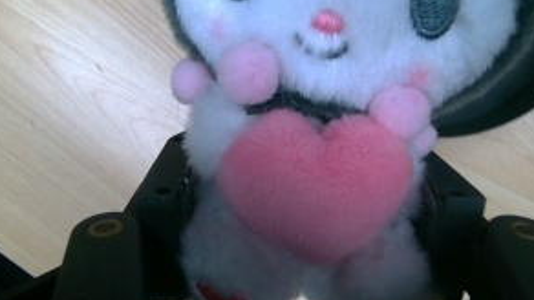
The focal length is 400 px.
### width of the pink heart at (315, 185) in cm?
roughly 3.1 cm

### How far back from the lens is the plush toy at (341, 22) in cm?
roughly 6.7 cm

